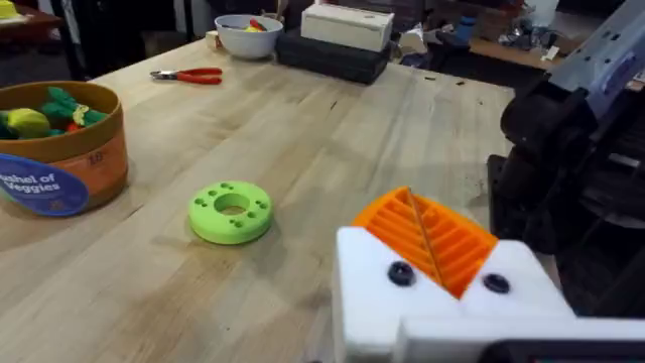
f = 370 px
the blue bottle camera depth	163 cm.
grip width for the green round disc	8 cm.
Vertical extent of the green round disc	2 cm.
